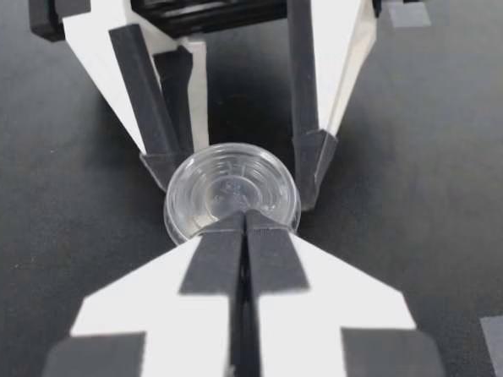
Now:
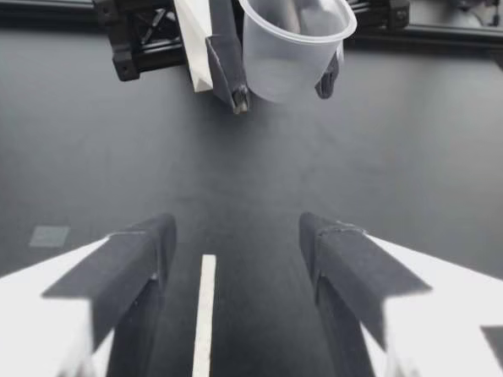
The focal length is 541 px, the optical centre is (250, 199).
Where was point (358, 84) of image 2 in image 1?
out of view
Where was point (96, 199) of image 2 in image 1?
out of view
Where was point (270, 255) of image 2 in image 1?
[281, 33]
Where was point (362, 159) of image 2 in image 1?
out of view
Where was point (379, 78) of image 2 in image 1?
out of view
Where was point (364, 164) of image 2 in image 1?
out of view
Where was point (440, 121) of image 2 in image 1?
out of view
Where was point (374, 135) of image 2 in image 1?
out of view
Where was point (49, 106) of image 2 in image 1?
out of view
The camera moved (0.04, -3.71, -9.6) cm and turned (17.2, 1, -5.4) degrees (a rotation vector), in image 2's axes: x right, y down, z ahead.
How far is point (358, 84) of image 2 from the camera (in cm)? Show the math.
In image 1: out of view, so can't triangulate
Depth ≈ 54.7 cm
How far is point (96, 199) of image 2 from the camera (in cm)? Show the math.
In image 1: out of view, so can't triangulate
Depth ≈ 40.3 cm
